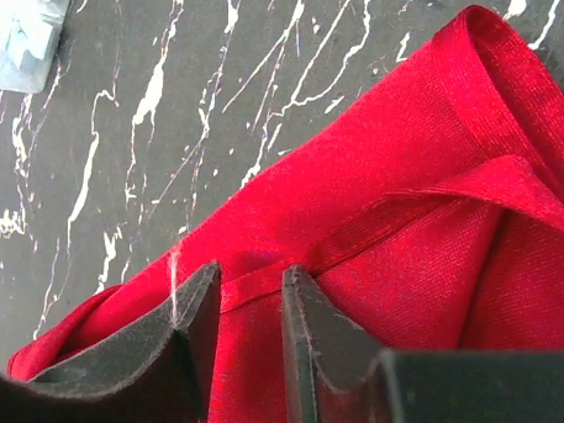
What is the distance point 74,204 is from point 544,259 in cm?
22.0

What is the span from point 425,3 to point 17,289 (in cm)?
28.3

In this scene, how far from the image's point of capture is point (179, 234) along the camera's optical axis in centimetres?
20.0

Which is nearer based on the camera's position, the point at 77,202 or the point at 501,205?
the point at 501,205

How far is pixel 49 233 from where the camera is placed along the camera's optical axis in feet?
0.930

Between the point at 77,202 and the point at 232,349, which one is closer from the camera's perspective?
the point at 232,349

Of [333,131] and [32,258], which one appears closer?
[333,131]

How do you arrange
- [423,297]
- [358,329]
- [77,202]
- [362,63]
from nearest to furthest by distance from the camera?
[358,329], [423,297], [362,63], [77,202]

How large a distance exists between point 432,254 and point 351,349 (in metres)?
0.040

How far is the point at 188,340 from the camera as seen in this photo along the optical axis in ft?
0.347

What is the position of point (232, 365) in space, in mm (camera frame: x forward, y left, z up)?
(151, 14, -44)

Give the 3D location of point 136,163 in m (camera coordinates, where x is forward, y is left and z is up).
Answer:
(0.222, 0.061, 0.020)

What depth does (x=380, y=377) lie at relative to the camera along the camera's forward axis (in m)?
0.037

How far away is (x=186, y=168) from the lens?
0.198m

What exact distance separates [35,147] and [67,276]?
0.272ft

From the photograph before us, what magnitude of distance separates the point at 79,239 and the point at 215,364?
136mm

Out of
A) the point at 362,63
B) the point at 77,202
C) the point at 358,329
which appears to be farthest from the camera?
the point at 77,202

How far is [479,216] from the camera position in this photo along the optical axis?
0.110m

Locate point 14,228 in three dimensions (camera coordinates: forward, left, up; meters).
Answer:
(0.320, 0.162, -0.010)

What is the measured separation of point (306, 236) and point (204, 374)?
0.141 ft

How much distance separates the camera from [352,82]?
145mm

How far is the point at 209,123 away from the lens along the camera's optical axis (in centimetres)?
18.9

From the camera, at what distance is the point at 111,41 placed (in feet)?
0.785
